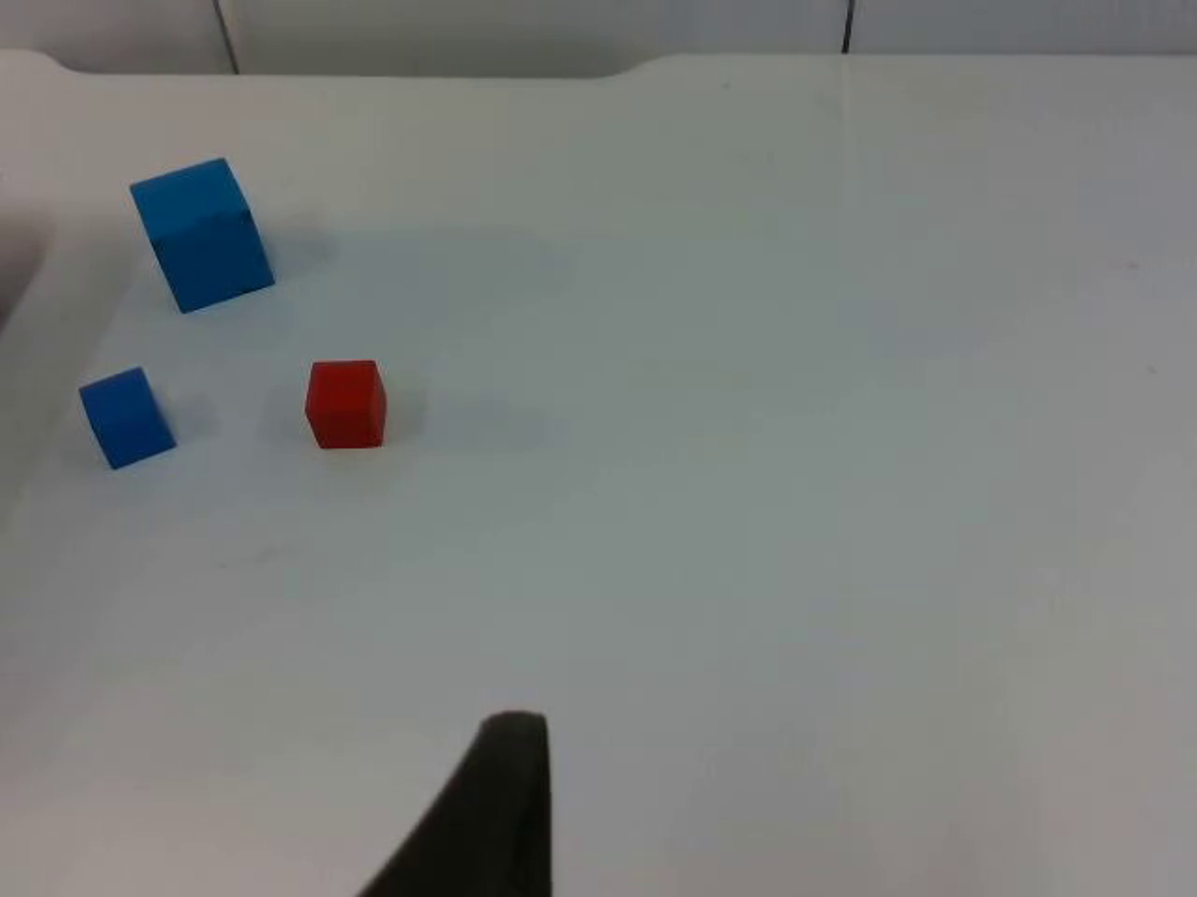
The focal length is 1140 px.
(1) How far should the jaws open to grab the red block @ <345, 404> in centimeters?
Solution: Approx. 3.7cm
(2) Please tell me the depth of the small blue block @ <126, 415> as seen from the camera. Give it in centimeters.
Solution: Approx. 50.6cm
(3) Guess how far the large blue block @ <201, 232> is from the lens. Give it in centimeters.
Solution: Approx. 56.1cm
